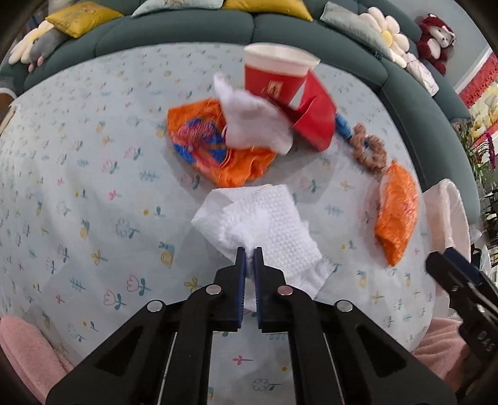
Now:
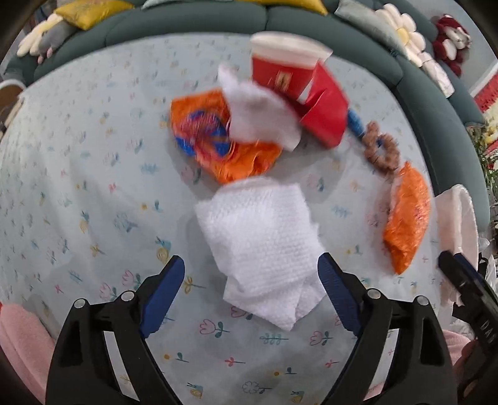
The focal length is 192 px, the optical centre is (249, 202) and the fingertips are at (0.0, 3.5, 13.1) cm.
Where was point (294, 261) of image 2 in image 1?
[291, 257]
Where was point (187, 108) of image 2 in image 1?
[184, 117]
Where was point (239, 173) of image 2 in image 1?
[237, 178]
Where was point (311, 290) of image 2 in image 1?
[307, 285]
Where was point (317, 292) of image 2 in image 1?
[313, 286]
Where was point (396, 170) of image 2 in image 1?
[384, 169]
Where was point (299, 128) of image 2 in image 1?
[291, 133]
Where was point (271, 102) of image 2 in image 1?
[265, 109]
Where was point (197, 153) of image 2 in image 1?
[196, 159]
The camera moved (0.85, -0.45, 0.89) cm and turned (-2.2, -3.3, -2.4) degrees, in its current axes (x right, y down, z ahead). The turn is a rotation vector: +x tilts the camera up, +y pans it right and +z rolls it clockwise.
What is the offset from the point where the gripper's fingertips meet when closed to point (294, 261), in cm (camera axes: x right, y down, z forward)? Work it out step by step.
Same point in image 1: (291, 257)
Lens distortion: small
Without the rotation = (291, 257) rotated by (2.2, 3.3, 2.4) degrees = (300, 252)
Parallax in y = 252 - 261 = -9 px, too small to triangulate
Estimated depth ≈ 13.3 cm
Right of the camera ≈ 3.3 cm
Down from the camera ≈ 4.3 cm
Offset = (right, down, depth) - fingertips = (3.3, 4.3, 13.3) - (0.0, 3.5, 13.1) = (3.3, 0.8, 0.2) cm
If I closed now, would that point be between the fingertips? maybe
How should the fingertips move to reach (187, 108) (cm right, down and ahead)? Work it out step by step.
Same point in image 1: (184, 117)
Lens distortion: large, but it has little effect on this depth
Without the rotation = (184, 117) rotated by (2.2, 3.3, 2.4) degrees = (199, 107)
Parallax in x = 199 - 187 = 12 px
Pixels from centre = 199 - 249 = -50 px
Depth = (focal length × move right - pixels from centre × move ahead) / parallax = (192 × 0.85 - (-50) × 0.89) / 12 = (163.2 - (-44.5)) / 12 = 207.7 / 12 = 17.3 cm
Right of the camera ≈ -6.4 cm
Down from the camera ≈ -9.6 cm
Offset = (right, down, depth) - fingertips = (-6.4, -9.6, 17.3) - (0.0, 3.5, 13.1) = (-6.4, -13.1, 4.2) cm
If I closed now, would that point be between the fingertips? no
